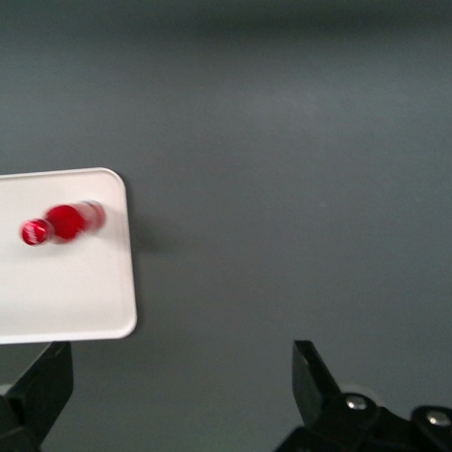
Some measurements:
Vertical offset of the bottle at [64, 223] w.r.t. gripper axis, end-effector frame. 0.4 inches up
What's the depth to the bottle at [64, 223]? 17.7 inches
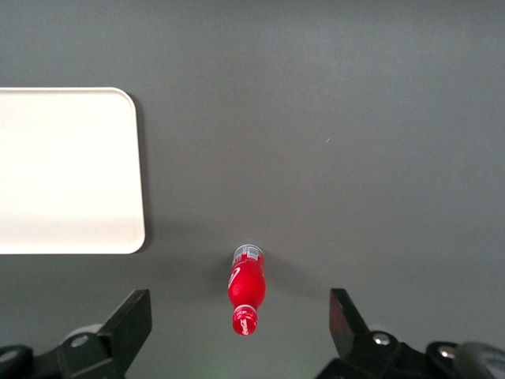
What's the depth to the bottle at [246, 284]? 15.7 inches
